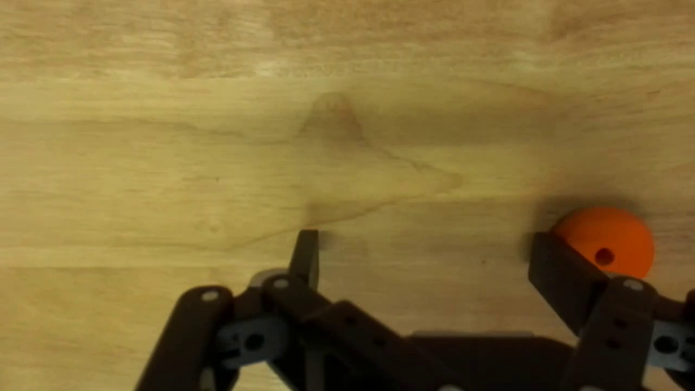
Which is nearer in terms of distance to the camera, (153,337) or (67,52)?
(67,52)

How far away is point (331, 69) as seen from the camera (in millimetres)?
147

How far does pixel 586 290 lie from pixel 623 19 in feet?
0.31

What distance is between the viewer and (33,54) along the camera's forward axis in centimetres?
14.9

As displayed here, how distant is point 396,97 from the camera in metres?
0.15

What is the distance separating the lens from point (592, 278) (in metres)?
0.12

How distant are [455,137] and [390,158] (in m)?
0.03

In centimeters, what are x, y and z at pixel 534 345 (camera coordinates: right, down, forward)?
(4.3, 3.4, 9.2)

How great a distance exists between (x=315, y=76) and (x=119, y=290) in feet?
0.41

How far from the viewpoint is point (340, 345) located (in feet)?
0.28

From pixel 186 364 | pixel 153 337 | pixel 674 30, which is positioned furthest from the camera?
pixel 153 337

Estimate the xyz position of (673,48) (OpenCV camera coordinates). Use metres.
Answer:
(0.115, -0.053, 0.142)

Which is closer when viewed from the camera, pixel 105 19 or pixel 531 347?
pixel 531 347

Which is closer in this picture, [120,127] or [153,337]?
[120,127]

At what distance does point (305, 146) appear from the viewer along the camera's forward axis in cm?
15.5

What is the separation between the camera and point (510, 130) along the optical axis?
0.495 feet

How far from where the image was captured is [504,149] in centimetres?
15.3

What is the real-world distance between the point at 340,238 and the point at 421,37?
0.272 feet

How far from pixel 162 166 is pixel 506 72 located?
13.7 centimetres

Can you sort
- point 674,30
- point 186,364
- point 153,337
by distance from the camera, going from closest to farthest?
point 186,364
point 674,30
point 153,337

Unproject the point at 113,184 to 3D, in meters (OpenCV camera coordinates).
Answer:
(-0.095, -0.005, 0.161)

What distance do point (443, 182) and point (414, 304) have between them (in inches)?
2.15

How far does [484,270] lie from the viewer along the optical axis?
16.6 cm
